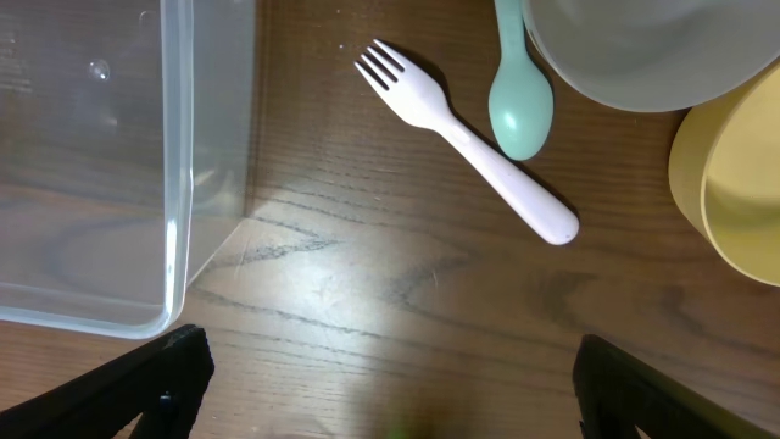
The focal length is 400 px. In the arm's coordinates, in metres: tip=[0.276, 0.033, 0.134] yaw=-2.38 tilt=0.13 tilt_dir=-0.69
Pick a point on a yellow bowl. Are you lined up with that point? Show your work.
Yellow bowl: pixel (724, 159)
Going straight down, the gripper lands at: (391, 204)
Offset right in the picture ≈ 0.182 m
Offset up in the picture ≈ 0.031 m
Picture right, in the arm's axes = (cos(yaw), sin(yaw)) = (cos(-2.38), sin(-2.38)) = (-0.724, -0.690)
Picture up, in the arm's axes = (-sin(yaw), cos(yaw)) = (0.690, -0.724)
Move = offset right × picture right + offset up × picture up = 0.182 × (-0.724, -0.690) + 0.031 × (0.690, -0.724) = (-0.110, -0.148) m
New position = tip + move = (0.276, 0.033) + (-0.110, -0.148) = (0.166, -0.115) m
Length of the move = √((-0.110)² + (-0.148)²) = 0.184 m
Lined up (within 0.02 m)? 0.184 ≥ 0.02, so no
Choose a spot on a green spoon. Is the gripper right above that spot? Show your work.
Green spoon: pixel (521, 93)
Going straight down, the gripper lands at: (391, 204)
Offset right in the picture ≈ 0.066 m
Offset up in the picture ≈ 0.064 m
Picture right, in the arm's axes = (cos(yaw), sin(yaw)) = (cos(-2.38), sin(-2.38)) = (-0.724, -0.690)
Picture up, in the arm's axes = (-sin(yaw), cos(yaw)) = (0.690, -0.724)
Move = offset right × picture right + offset up × picture up = 0.066 × (-0.724, -0.690) + 0.064 × (0.690, -0.724) = (-0.004, -0.092) m
New position = tip + move = (0.276, 0.033) + (-0.004, -0.092) = (0.272, -0.059) m
Length of the move = √((-0.004)² + (-0.092)²) = 0.092 m
Lined up (within 0.02 m)? 0.092 ≥ 0.02, so no
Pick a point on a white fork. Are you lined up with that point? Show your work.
White fork: pixel (412, 95)
Going straight down, the gripper lands at: (391, 204)
Offset right in the picture ≈ 0.011 m
Offset up in the picture ≈ 0.062 m
Picture right, in the arm's axes = (cos(yaw), sin(yaw)) = (cos(-2.38), sin(-2.38)) = (-0.724, -0.690)
Picture up, in the arm's axes = (-sin(yaw), cos(yaw)) = (0.690, -0.724)
Move = offset right × picture right + offset up × picture up = 0.011 × (-0.724, -0.690) + 0.062 × (0.690, -0.724) = (0.035, -0.052) m
New position = tip + move = (0.276, 0.033) + (0.035, -0.052) = (0.311, -0.019) m
Length of the move = √(0.035² + (-0.052)²) = 0.063 m
Lined up (within 0.02 m)? 0.063 ≥ 0.02, so no
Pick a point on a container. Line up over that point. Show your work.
Container: pixel (126, 72)
Going straight down, the gripper lands at: (391, 204)
Offset right in the picture ≈ -0.149 m
Offset up in the picture ≈ 0.074 m
Picture right, in the arm's axes = (cos(yaw), sin(yaw)) = (cos(-2.38), sin(-2.38)) = (-0.724, -0.690)
Picture up, in the arm's axes = (-sin(yaw), cos(yaw)) = (0.690, -0.724)
Move = offset right × picture right + offset up × picture up = -0.149 × (-0.724, -0.690) + 0.074 × (0.690, -0.724) = (0.159, 0.049) m
New position = tip + move = (0.276, 0.033) + (0.159, 0.049) = (0.435, 0.082) m
Length of the move = √(0.159² + 0.049²) = 0.166 m
Lined up already (within 0.02 m)? 0.166 ≥ 0.02, so no
